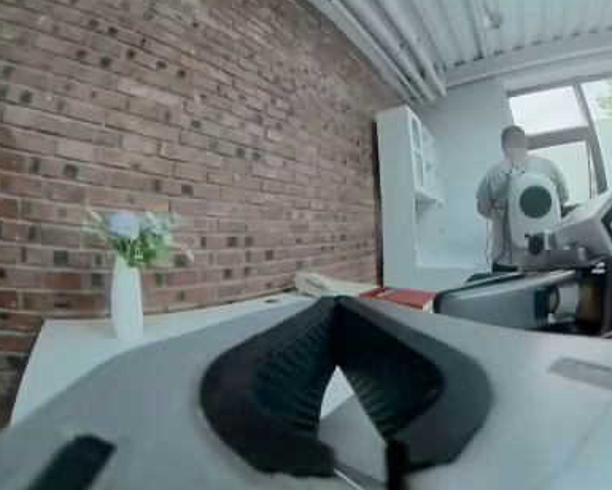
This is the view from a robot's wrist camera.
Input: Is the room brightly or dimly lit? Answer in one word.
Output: Brightly.
Input: Judging from the image, how far is the surface at <267, 113> from the brick wall @ <132, 99>? Reply in plain English.
Output: They're about 1.9 feet apart.
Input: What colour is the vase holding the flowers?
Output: The vase is white.
Input: So how far away from us is the brick wall @ <132, 99> in this picture? Reply in plain English.
Output: Looks like 1.9 feet.
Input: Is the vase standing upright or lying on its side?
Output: The vase is standing upright.
